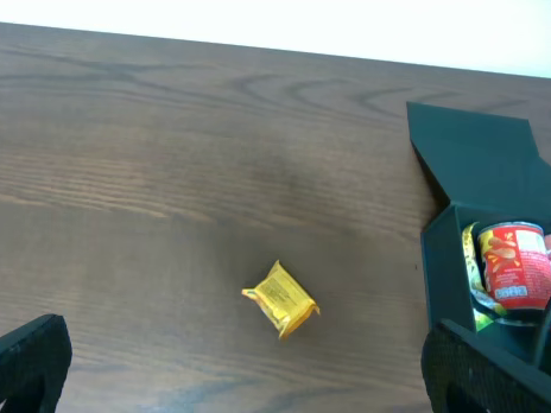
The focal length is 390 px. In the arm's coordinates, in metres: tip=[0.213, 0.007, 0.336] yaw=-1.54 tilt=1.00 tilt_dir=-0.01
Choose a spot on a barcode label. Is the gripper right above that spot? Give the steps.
Barcode label: pixel (514, 292)
Spot straight below the gripper: (219, 408)
Error right in the image ≈ 0.309 m
Error up in the image ≈ 0.108 m
Image right, in the arm's axes = (cos(yaw), sin(yaw)) = (cos(-1.54), sin(-1.54)) = (0.031, -1.000)
Image up, in the arm's axes = (-sin(yaw), cos(yaw)) = (1.000, 0.031)
Move = error right × image right + error up × image up = 0.309 × (0.031, -1.000) + 0.108 × (1.000, 0.031) = (0.118, -0.306) m
Goal = tip + move = (0.213, 0.007) + (0.118, -0.306) = (0.331, -0.299) m
Distance to move = √(0.118² + (-0.306)²) = 0.328 m
Lined up (within 0.02 m)? 0.328 ≥ 0.02, so no
